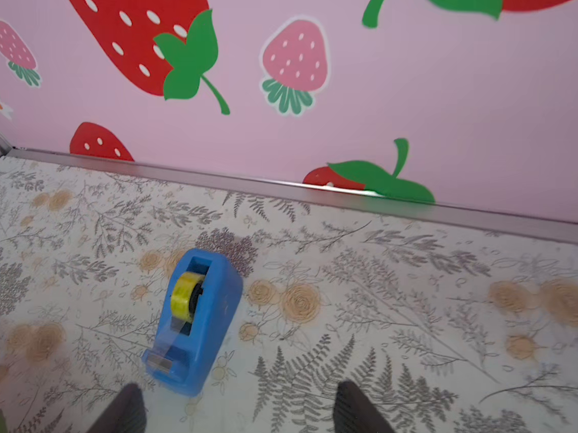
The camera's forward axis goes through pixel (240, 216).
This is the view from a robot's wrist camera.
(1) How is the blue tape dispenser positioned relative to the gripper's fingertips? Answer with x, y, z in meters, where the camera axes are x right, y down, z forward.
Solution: -0.032, 0.011, 0.227
